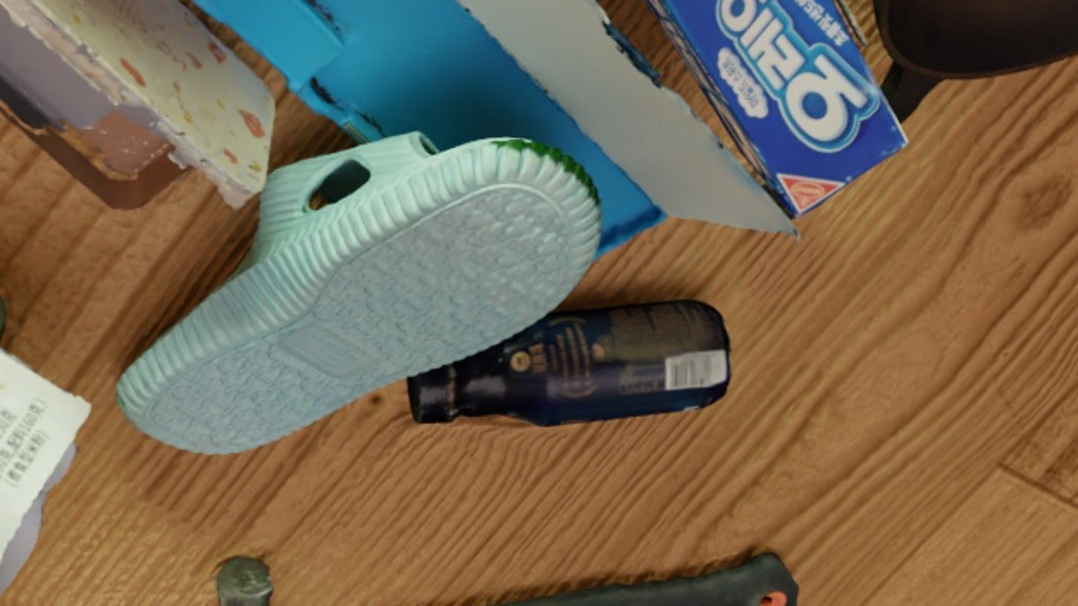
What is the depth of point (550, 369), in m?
0.76
